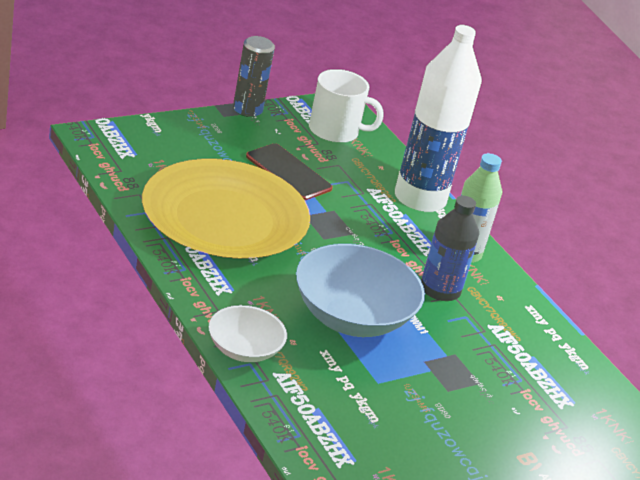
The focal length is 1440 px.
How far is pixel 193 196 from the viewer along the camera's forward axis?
2.260 metres

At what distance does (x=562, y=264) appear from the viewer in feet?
12.962

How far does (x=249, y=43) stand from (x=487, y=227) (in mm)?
527

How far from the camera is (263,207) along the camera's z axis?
2.271 metres

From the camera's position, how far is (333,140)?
8.127ft

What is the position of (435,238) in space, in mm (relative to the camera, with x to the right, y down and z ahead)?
(170, -2, 2127)

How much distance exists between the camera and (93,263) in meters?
3.575

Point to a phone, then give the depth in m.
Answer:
[289,170], 2.364 m

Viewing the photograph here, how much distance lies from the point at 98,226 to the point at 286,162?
1.420m

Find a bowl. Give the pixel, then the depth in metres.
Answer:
[247, 333], 2.014 metres

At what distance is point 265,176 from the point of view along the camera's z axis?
2312 millimetres

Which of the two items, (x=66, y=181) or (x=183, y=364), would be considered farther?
(x=66, y=181)

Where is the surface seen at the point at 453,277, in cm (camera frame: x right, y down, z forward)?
(19.8, 5.6, 214.1)

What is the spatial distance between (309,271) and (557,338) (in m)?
0.384

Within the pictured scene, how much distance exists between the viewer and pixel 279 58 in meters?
4.600

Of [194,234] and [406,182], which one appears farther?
[406,182]

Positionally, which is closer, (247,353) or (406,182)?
(247,353)

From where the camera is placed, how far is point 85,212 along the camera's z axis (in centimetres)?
374.1

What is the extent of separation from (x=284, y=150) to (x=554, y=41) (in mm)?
2852
